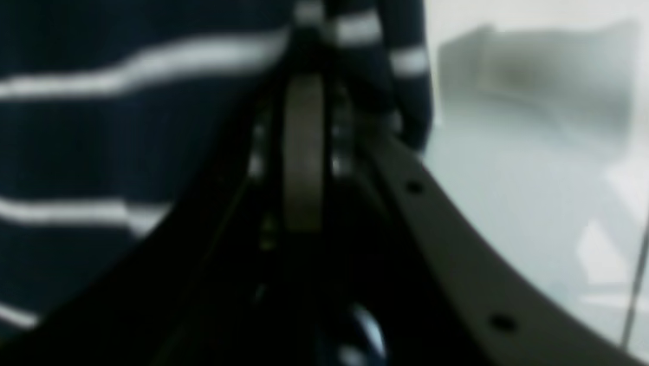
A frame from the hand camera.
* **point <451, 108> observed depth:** 115 mm
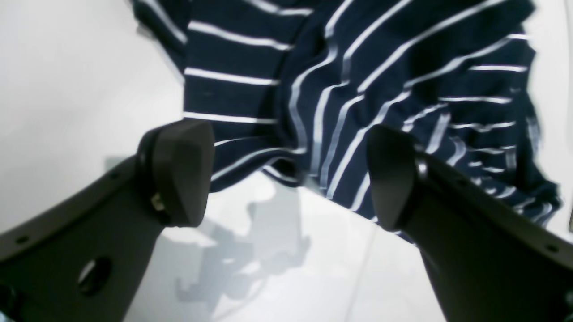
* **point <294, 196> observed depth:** 181 mm
